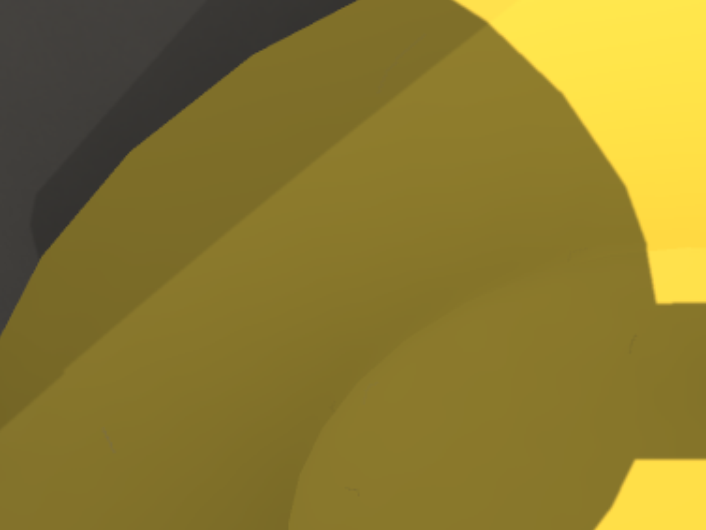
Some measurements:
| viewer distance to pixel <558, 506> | 11 centimeters |
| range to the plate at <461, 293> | 10 centimeters |
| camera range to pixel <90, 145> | 10 centimeters |
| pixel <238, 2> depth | 9 centimeters |
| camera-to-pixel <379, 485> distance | 11 centimeters |
